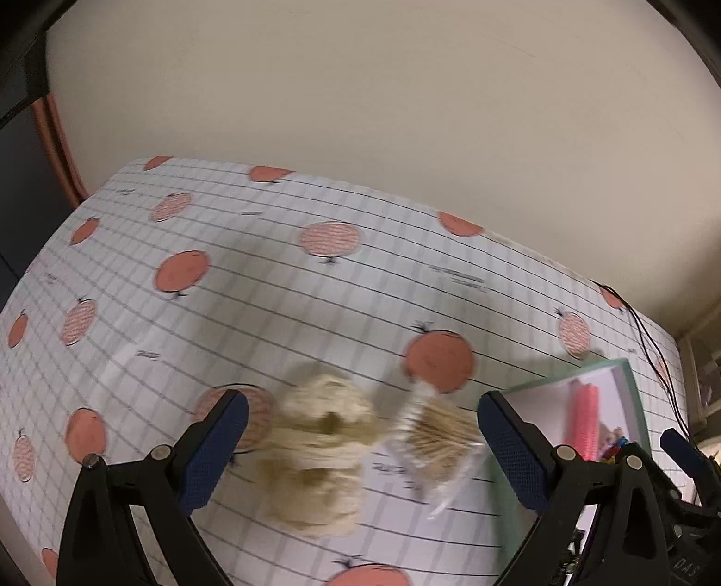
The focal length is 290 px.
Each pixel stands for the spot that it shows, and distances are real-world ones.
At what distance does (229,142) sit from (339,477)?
53.0cm

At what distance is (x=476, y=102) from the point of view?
292 millimetres

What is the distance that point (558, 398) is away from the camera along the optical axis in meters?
0.225

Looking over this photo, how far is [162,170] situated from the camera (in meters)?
0.409

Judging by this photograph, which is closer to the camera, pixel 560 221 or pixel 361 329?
pixel 361 329

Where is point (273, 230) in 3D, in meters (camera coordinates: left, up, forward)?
(0.102, 0.075, 0.323)

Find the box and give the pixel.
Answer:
[633, 389]

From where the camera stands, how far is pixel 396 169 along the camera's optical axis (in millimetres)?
396

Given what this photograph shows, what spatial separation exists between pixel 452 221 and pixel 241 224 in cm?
27.4

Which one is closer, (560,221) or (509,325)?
(509,325)

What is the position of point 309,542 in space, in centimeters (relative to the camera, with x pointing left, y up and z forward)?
(3.7, -17.9, 14.5)

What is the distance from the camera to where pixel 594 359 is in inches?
10.30

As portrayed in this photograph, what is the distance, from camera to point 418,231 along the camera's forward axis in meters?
0.346

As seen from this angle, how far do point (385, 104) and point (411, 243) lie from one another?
20.7 cm

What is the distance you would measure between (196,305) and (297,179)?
23.6cm

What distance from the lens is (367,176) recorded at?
16.39 inches

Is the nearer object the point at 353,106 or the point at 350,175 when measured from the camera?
the point at 353,106

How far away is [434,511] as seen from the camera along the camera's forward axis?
163 mm
